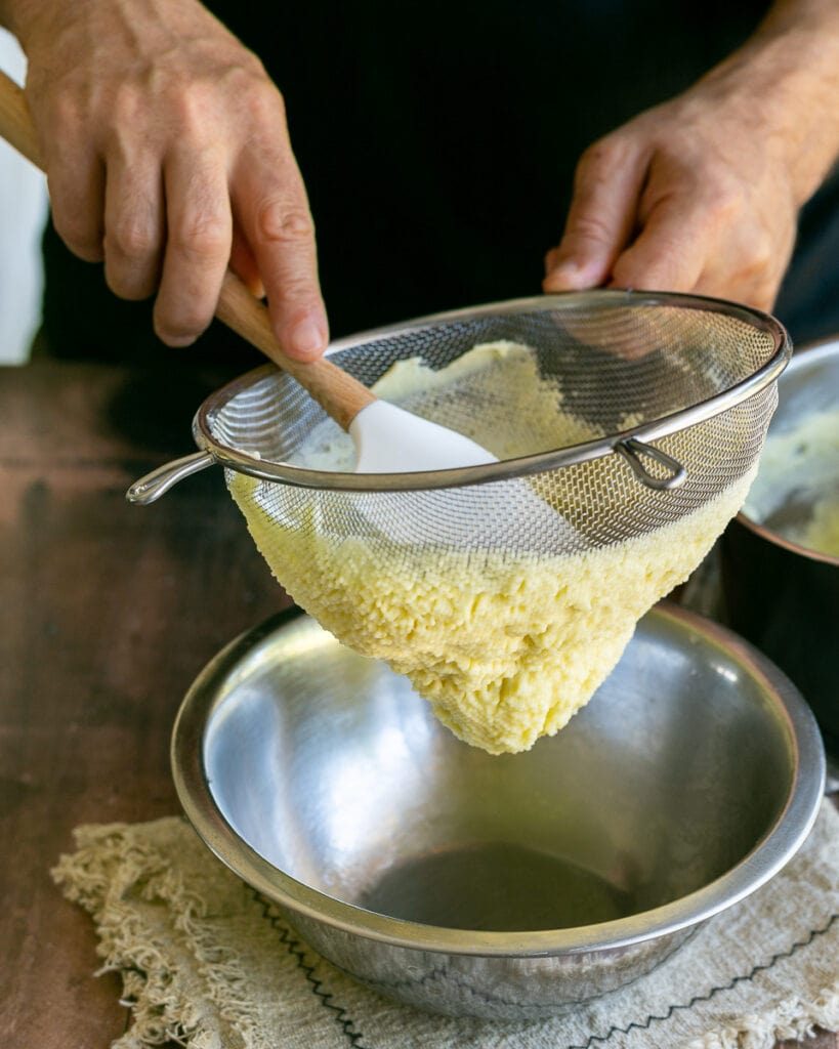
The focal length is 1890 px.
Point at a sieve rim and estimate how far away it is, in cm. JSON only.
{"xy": [506, 465], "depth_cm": 61.5}
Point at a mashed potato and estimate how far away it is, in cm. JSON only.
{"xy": [480, 599], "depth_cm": 64.5}
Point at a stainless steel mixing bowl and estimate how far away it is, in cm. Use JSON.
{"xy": [503, 824], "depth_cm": 77.5}
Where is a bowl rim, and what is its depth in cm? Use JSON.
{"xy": [506, 943], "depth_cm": 60.8}
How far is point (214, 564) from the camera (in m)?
0.926
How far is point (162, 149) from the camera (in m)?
0.732
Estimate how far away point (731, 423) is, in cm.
66.6
